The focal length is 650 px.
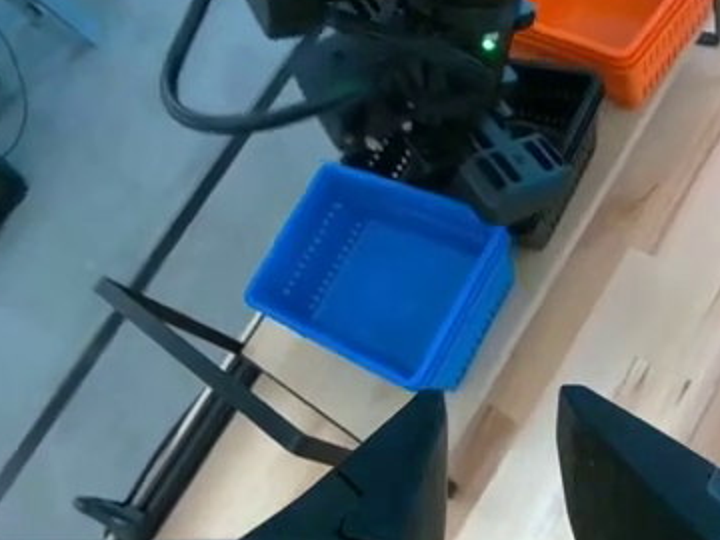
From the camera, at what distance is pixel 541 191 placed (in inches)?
12.60

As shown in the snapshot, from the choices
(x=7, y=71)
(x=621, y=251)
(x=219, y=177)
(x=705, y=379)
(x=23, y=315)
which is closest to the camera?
(x=705, y=379)

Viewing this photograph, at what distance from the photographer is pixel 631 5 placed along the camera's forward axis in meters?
0.47

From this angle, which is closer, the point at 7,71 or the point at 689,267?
the point at 689,267

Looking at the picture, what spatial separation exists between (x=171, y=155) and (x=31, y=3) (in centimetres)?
114.1

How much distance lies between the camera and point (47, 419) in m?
2.10

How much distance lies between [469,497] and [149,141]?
7.488 feet

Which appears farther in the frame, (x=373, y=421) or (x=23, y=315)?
(x=23, y=315)

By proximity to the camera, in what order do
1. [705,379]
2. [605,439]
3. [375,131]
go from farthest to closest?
[705,379]
[375,131]
[605,439]

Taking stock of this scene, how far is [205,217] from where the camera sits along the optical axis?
211.8 centimetres

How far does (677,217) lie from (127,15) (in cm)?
300.5

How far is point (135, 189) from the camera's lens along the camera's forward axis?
2.38m

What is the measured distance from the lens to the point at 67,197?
258.0 cm

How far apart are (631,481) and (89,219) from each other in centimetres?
258.1

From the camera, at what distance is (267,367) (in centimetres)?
55.7

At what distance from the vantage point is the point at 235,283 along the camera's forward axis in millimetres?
1920

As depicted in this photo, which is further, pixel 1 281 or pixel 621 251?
pixel 1 281

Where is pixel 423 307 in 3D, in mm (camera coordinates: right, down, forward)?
(46, 26, 455)

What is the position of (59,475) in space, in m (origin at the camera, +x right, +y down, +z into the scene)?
(-0.867, 0.599, 1.966)

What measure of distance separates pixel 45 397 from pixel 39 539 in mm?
446

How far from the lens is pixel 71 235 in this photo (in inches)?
96.92

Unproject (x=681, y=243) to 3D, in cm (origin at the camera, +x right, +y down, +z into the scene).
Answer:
(22.6, -1.9, 43.2)

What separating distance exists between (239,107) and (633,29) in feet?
6.43
